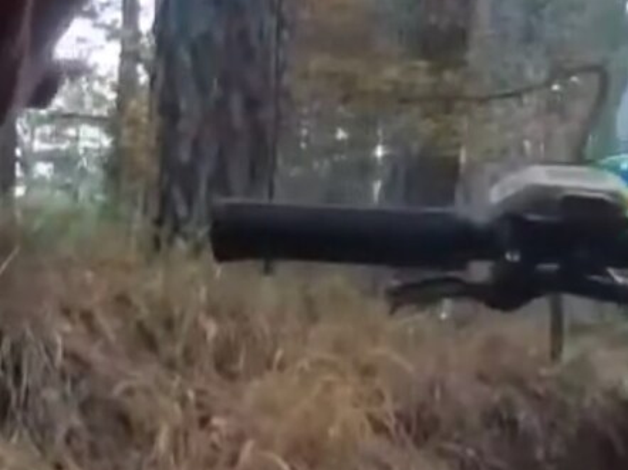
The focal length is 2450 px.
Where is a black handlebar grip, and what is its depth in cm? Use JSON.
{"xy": [344, 236], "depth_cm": 115.0}
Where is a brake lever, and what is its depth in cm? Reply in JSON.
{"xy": [483, 291], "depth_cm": 117.5}
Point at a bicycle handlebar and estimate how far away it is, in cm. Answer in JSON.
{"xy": [603, 247], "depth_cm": 115.1}
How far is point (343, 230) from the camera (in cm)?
114.7
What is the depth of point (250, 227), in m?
1.146
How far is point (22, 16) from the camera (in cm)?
131.6
